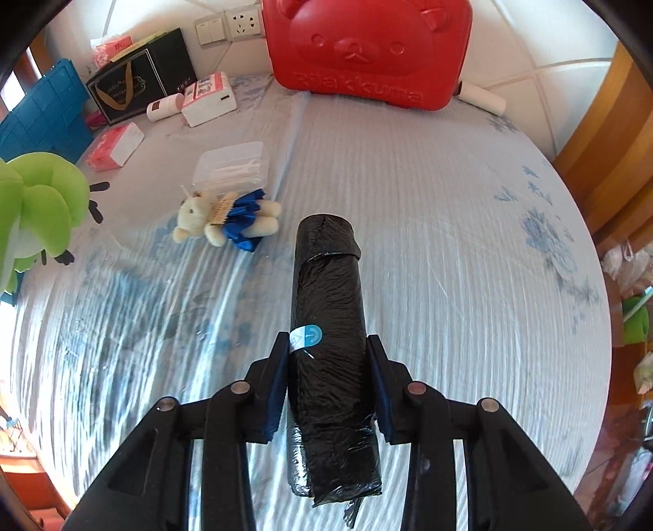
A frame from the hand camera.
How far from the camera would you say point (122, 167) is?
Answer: 316 millimeters.
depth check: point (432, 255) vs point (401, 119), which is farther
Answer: Point (401, 119).
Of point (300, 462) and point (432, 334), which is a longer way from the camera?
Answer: Point (432, 334).
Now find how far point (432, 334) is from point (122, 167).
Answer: 544 millimeters.
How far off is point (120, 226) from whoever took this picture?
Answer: 261 millimeters.
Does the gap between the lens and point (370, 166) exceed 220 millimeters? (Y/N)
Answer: Y.
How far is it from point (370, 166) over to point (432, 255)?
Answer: 128 millimeters.
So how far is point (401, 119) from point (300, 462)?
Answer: 408 millimeters.
